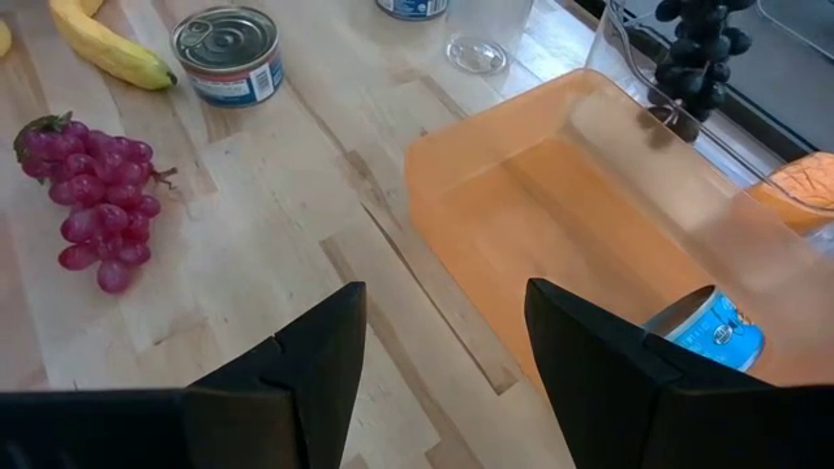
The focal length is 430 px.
Determine whether the orange bin at x=560, y=223 is positioned to the right of the gripper in the frame.
A) No B) Yes
Answer: B
Estimate the straight-line distance from the gripper tips to the dark grapes at x=690, y=48.
A) 9 centimetres B) 31 centimetres C) 17 centimetres D) 59 centimetres
Answer: B
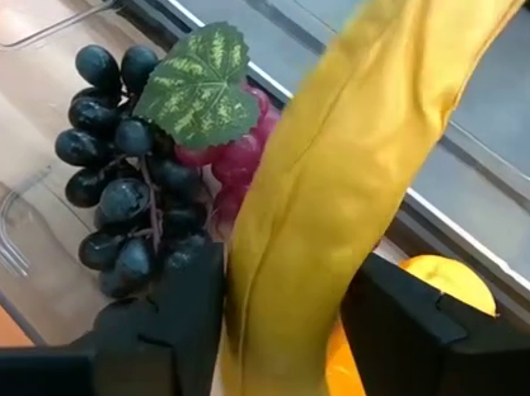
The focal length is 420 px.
Estimate the straight-line distance from the gripper tips to the yellow banana at x=353, y=146.
A) 3 centimetres B) 4 centimetres C) 2 centimetres
Answer: B
